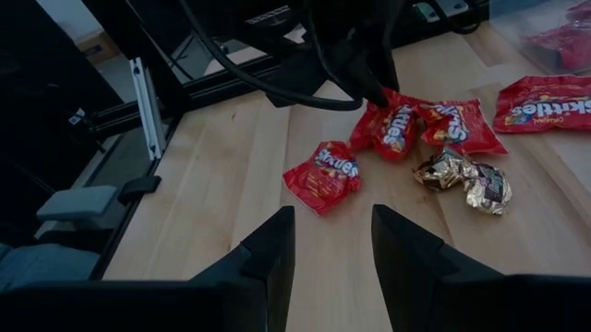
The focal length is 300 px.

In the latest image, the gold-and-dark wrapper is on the right.
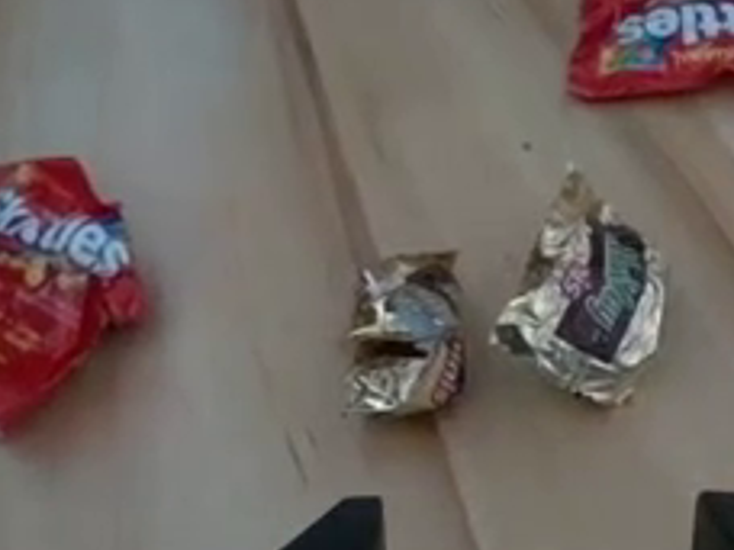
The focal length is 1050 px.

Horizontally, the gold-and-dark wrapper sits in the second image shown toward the right.
